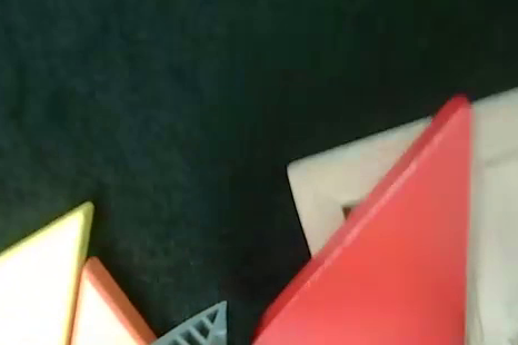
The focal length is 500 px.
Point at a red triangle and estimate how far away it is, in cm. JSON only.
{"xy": [364, 329], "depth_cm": 11.2}
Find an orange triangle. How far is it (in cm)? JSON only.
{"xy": [111, 333], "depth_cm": 12.3}
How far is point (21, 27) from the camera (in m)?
0.101
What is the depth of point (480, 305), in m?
0.119
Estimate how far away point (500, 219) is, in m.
0.113
